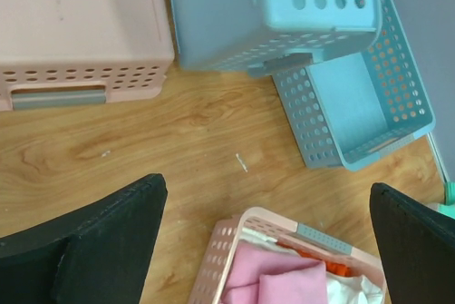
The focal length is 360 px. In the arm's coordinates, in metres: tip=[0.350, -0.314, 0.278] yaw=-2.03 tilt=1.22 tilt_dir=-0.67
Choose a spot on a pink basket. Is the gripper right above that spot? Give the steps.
Pink basket: at (303, 238)
Spot straight below the gripper: (140, 221)
Gap right in the image: about 0.159 m
Gap up in the image: about -0.012 m
Image right, in the arm's axes = (cos(yaw), sin(yaw)) = (cos(-2.03), sin(-2.03)) = (-0.443, -0.896)
Image up, in the arm's axes = (-sin(yaw), cos(yaw)) = (0.896, -0.443)
Move = gap right * image right + gap up * image up = 0.159 * (-0.443, -0.896) + (-0.012) * (0.896, -0.443) = (-0.081, -0.137) m
Goal = tip + move = (0.350, -0.314) + (-0.081, -0.137) = (0.269, -0.451) m
Distance to move = sqrt((-0.081)^2 + (-0.137)^2) = 0.159 m
Lined up (within 0.02 m)? 0.159 >= 0.02, so no
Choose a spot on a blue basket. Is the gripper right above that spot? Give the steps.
Blue basket: at (355, 108)
Spot straight below the gripper: (140, 221)
Gap right in the image: about 0.305 m
Gap up in the image: about 0.194 m
Image right, in the arm's axes = (cos(yaw), sin(yaw)) = (cos(-2.03), sin(-2.03)) = (-0.443, -0.896)
Image up, in the arm's axes = (-sin(yaw), cos(yaw)) = (0.896, -0.443)
Move = gap right * image right + gap up * image up = 0.305 * (-0.443, -0.896) + 0.194 * (0.896, -0.443) = (0.039, -0.359) m
Goal = tip + move = (0.350, -0.314) + (0.039, -0.359) = (0.389, -0.673) m
Distance to move = sqrt(0.039^2 + (-0.359)^2) = 0.361 m
Lined up (within 0.02 m)? 0.361 >= 0.02, so no
